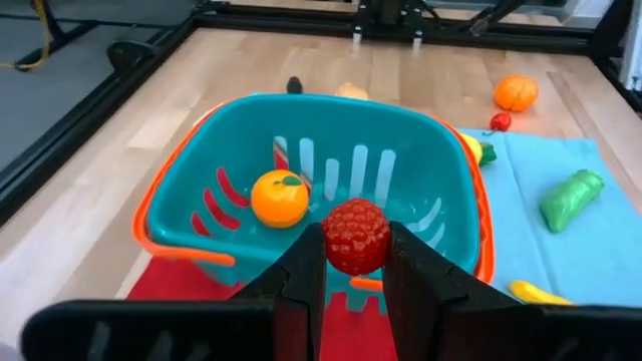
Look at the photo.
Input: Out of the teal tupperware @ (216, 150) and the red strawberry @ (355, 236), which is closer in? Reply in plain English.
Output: The nearer one is the red strawberry.
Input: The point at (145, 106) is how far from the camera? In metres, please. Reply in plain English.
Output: Somewhere near 0.451 meters.
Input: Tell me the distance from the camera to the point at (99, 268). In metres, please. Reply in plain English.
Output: I'd say 0.284 meters.
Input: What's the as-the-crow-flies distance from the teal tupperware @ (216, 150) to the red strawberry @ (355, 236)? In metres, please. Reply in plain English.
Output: About 0.225 meters, straight-line.
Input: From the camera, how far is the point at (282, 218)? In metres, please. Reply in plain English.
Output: The point at (282, 218) sits about 0.287 meters away.
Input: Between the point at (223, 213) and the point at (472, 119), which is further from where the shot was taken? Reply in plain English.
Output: Looks like the point at (472, 119).
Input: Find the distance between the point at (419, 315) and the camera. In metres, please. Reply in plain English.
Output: I'd say 0.071 meters.
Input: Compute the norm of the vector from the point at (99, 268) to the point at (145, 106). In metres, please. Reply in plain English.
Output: roughly 0.253 meters
